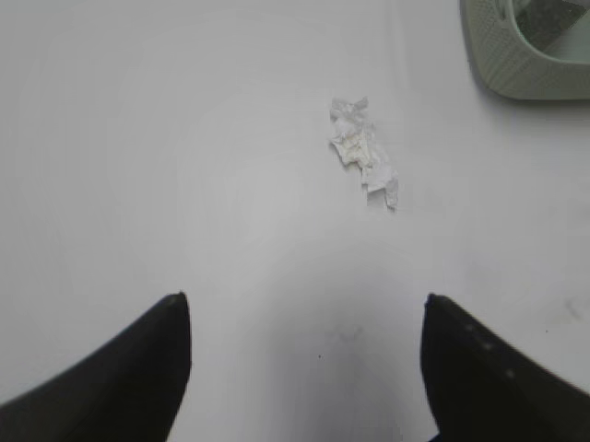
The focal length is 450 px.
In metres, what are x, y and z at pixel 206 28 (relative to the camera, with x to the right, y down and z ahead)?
(-0.078, -0.156, 0.394)

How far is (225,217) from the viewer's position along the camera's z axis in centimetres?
36.5

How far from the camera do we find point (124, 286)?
14.03 inches

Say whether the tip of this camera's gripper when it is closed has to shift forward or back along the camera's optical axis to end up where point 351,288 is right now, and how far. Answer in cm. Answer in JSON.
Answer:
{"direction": "forward", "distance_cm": 23.5}

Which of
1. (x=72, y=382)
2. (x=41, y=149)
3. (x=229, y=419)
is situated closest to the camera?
(x=72, y=382)

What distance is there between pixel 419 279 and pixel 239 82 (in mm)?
221

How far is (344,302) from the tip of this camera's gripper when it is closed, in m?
0.239

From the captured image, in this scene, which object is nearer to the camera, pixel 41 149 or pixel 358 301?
pixel 358 301

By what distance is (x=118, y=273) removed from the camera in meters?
0.358

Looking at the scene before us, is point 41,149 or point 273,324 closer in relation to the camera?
point 273,324

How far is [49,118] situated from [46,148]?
0.026 metres

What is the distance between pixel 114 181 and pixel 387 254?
0.750 feet

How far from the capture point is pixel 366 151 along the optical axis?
0.348 metres

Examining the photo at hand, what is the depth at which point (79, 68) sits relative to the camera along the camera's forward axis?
38.8cm

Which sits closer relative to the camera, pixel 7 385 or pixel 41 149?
pixel 7 385

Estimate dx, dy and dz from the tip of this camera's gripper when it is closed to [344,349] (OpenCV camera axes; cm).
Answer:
(3.3, 7.6, 22.7)

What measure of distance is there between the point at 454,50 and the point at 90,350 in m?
0.381

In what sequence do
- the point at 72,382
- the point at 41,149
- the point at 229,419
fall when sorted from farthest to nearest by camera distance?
the point at 41,149
the point at 229,419
the point at 72,382

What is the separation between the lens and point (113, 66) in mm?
388

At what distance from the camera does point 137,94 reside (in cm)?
38.4

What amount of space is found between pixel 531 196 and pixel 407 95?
12.9 cm

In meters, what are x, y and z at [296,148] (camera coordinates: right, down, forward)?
(-0.001, -0.049, 0.375)

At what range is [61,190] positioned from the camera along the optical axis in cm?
37.0

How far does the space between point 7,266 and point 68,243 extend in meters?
0.050

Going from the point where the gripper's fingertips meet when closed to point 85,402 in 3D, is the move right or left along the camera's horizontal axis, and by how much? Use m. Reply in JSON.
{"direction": "left", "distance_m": 0.035}

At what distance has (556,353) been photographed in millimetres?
346

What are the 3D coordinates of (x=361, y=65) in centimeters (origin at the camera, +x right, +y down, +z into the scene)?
(5.5, -12.1, 38.7)
